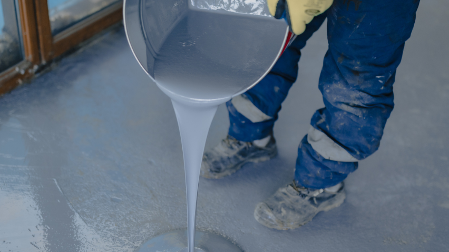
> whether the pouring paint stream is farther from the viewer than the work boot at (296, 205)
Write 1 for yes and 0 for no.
0
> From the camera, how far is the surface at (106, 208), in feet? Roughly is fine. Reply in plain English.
The camera sees the surface at (106, 208) at a depth of 7 ft.
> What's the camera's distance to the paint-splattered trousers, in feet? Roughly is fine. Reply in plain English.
The distance between the lens and the paint-splattered trousers is 6 ft.
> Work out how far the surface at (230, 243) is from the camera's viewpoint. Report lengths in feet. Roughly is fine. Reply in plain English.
The distance from the camera to the surface at (230, 243) comes out to 6 ft.
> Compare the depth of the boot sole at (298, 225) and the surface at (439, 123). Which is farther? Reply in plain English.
Of the boot sole at (298, 225) and the surface at (439, 123), the more remote from the camera is the surface at (439, 123).
